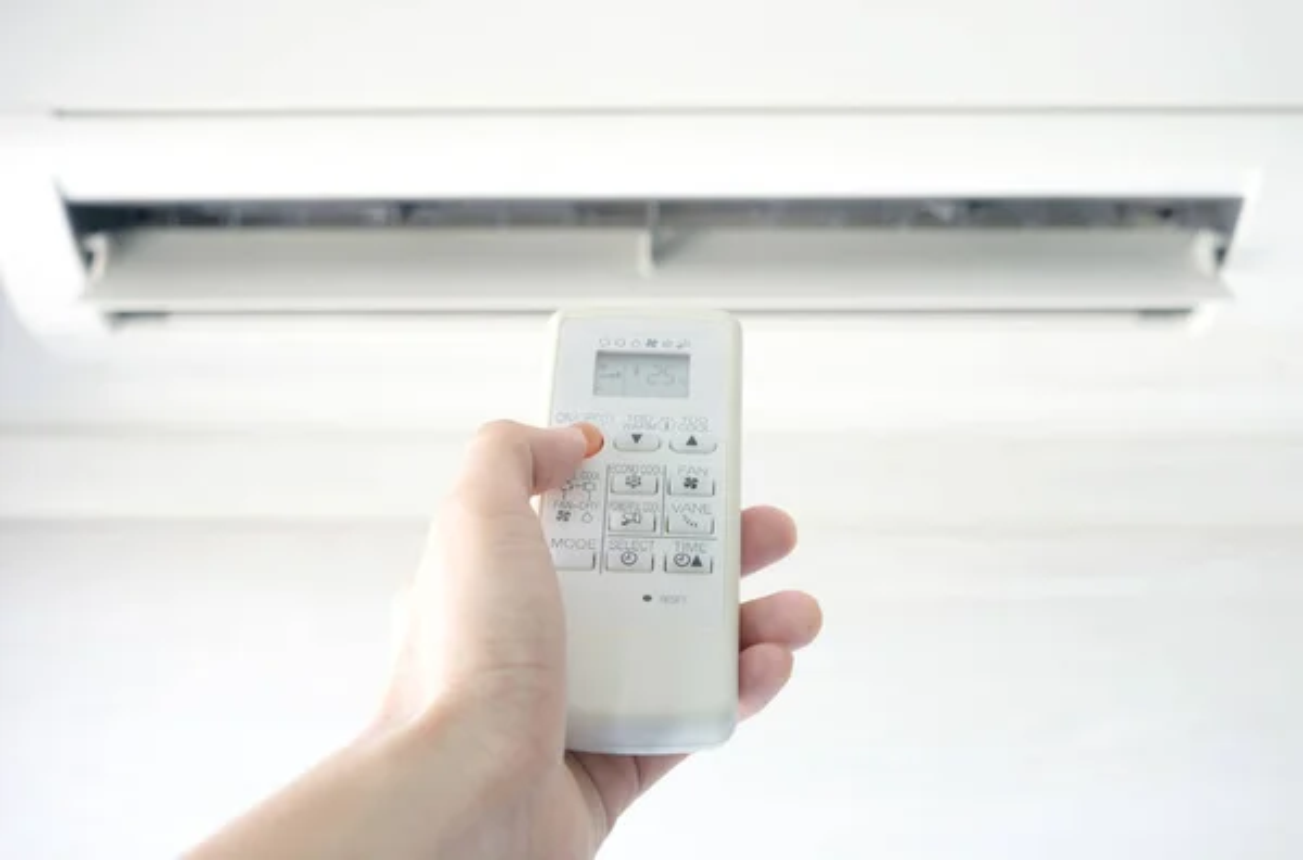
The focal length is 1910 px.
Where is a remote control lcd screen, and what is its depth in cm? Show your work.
Location: (641, 374)
Opposite edges: (593, 374), (687, 374)
Apparent span = 687 - 593 = 94 px
Real span ≈ 3.5 cm
Depth = focal length * real span / apparent span = 1910 * 3.5 / 94 = 71.1 cm
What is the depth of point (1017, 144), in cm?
77.4
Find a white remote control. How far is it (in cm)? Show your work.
Location: (648, 528)
Opposite edges: (648, 311), (652, 750)
Apparent span = sqrt((652 - 648)^2 + (750 - 311)^2) = 439 px
Real span ≈ 15.7 cm
Depth = focal length * real span / apparent span = 1910 * 15.7 / 439 = 68.3 cm
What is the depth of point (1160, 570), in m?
0.87
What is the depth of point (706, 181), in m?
0.79
